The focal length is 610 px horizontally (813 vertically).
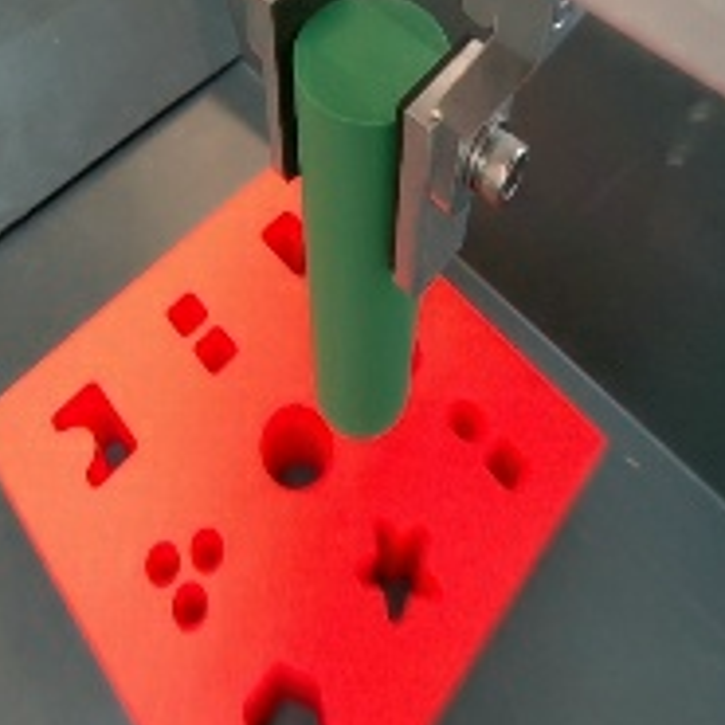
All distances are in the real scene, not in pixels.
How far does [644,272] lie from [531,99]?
0.095 metres

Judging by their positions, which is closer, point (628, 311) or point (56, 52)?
point (628, 311)

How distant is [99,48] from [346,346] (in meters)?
0.368

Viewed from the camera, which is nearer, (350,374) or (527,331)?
(350,374)

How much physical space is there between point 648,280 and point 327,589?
215 mm

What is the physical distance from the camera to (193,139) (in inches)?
17.52

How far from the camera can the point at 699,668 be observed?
0.323 metres

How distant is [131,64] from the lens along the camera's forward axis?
0.437m

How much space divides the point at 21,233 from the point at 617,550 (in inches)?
15.74

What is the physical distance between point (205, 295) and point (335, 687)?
0.550 ft

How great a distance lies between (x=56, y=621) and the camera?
30.4cm

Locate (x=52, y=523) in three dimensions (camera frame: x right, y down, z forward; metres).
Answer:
(-0.142, 0.055, 0.274)

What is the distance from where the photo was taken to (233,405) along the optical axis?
12.09 inches

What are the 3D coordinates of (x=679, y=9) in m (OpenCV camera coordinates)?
(0.034, -0.029, 0.066)

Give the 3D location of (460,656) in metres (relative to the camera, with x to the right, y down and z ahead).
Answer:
(0.041, 0.094, 0.266)

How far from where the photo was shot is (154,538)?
27.5cm

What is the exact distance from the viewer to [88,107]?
1.381 ft

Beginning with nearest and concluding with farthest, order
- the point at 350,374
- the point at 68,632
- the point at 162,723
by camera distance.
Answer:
the point at 350,374, the point at 162,723, the point at 68,632

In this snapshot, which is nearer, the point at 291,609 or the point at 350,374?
the point at 350,374

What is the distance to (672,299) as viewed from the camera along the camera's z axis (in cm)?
33.7

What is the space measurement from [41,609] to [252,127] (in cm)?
28.6

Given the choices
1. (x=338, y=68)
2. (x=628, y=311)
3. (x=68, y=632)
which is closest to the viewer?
(x=338, y=68)

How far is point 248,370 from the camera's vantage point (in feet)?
1.038
